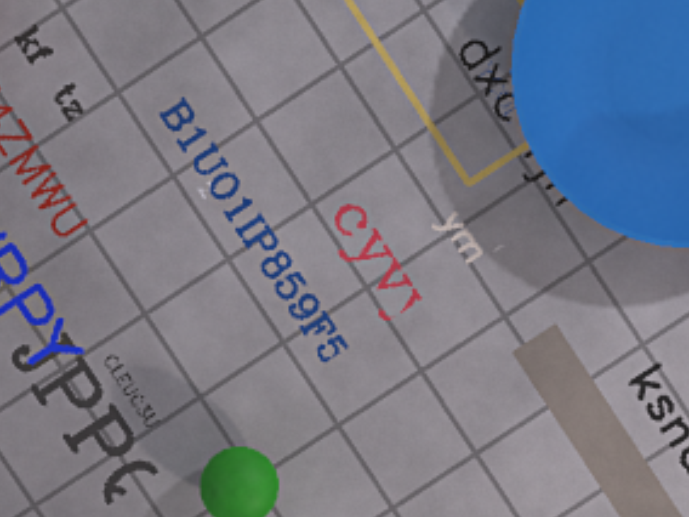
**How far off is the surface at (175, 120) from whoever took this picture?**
0.945 m

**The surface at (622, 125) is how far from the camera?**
0.942 m

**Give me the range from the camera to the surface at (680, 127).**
0.943 m

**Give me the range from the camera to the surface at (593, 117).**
0.941 m

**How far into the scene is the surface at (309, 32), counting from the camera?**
0.943 m

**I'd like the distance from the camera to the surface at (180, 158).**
0.946 m

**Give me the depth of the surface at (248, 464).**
0.921 m

